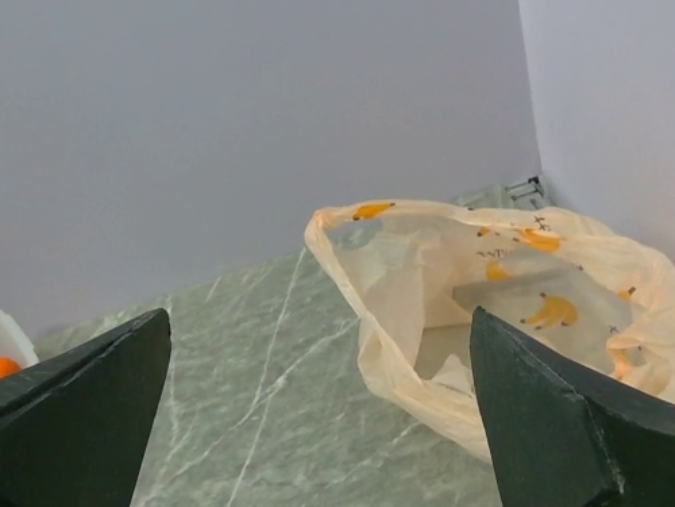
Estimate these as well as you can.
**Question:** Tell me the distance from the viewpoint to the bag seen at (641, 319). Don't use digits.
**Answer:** Sixteen inches

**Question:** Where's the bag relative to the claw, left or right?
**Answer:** Right

